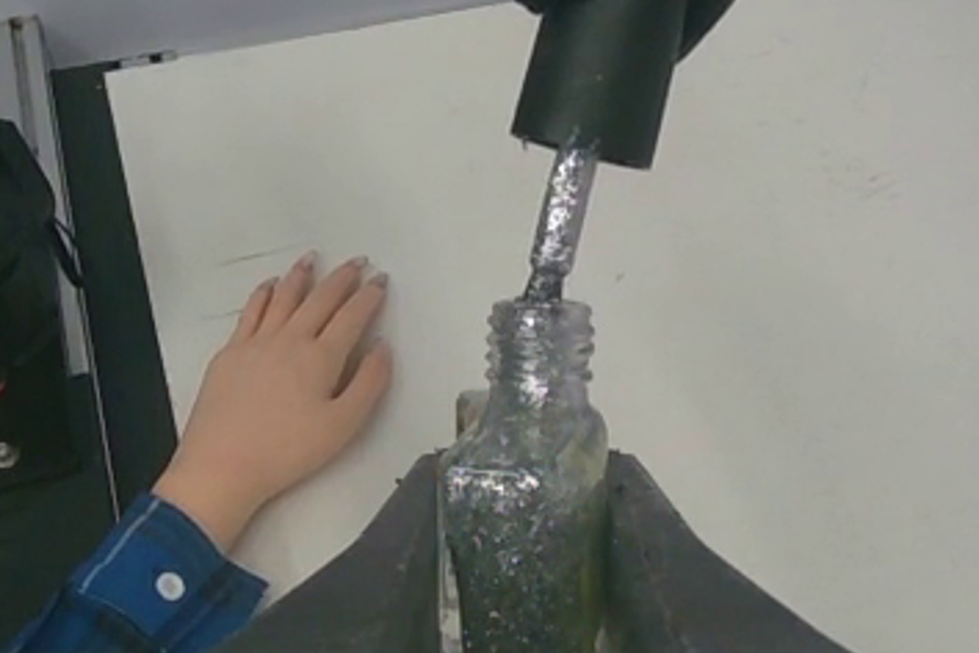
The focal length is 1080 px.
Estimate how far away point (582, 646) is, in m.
0.118
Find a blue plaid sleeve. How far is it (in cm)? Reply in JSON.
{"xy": [159, 593], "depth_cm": 45.5}
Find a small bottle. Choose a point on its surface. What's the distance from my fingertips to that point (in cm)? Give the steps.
Where the fingertips would meet: pixel (530, 483), depth ≈ 14.9 cm
Small bottle: pixel (521, 480), depth ≈ 11.4 cm
Ahead = object depth - fingertip depth = 11.4 - 14.9 = -3.5 cm
Right of the fingertips ≈ -0.1 cm
Down from the fingertips ≈ -0.4 cm
Total distance = √(ahead² + right² + down²) = √((-3.5)² + (-0.1)² + (-0.4)²) = 3.5 cm
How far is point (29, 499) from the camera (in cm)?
53.0
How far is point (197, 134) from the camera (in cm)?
71.4
